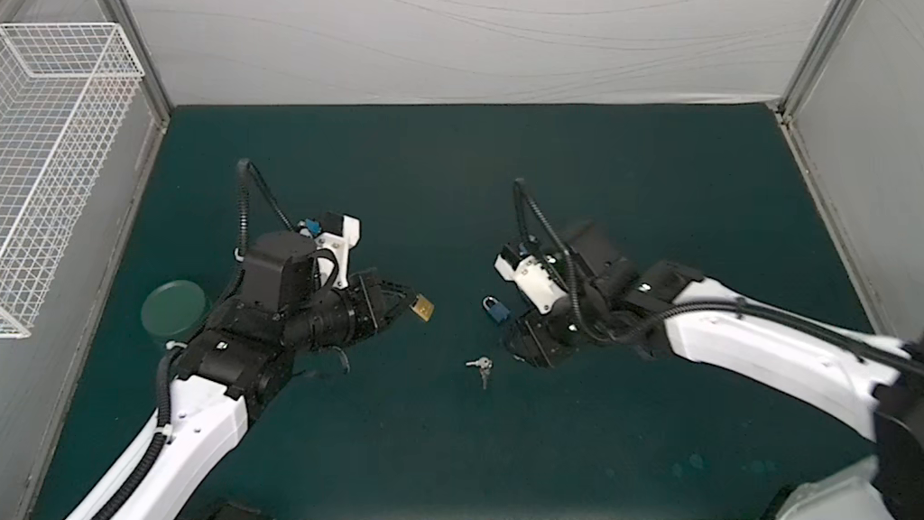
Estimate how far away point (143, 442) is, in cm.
49.8
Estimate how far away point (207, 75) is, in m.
1.212
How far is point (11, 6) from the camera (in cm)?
79.9
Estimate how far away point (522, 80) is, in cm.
124.7
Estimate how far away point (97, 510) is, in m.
0.446
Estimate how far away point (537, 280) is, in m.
0.785
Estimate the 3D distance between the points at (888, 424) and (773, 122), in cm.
90.6
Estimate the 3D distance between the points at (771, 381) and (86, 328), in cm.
94.3
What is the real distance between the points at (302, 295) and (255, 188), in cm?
14.6
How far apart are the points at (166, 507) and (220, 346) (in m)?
0.137
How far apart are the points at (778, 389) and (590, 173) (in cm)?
62.6
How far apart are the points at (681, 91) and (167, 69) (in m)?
0.944
